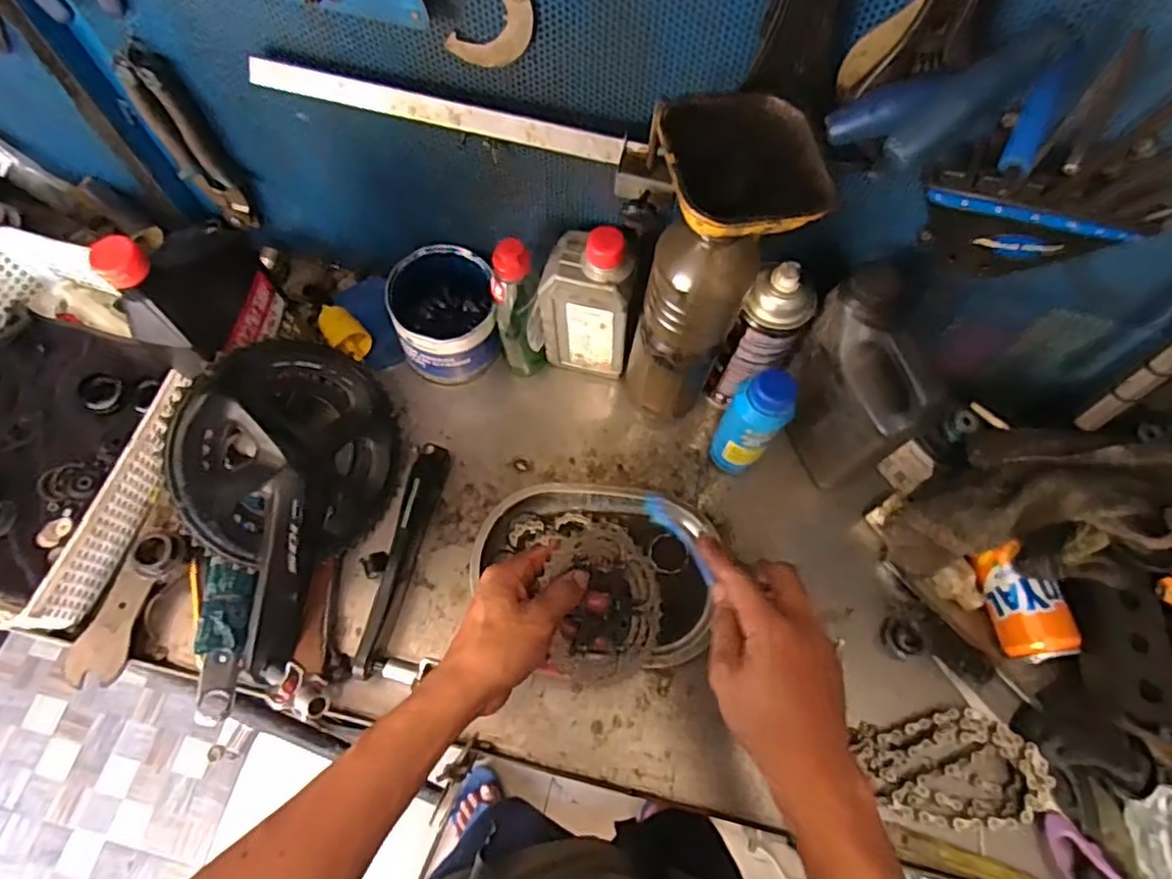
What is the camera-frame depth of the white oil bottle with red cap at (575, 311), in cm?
59.5
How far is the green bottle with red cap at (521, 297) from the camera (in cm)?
61.0
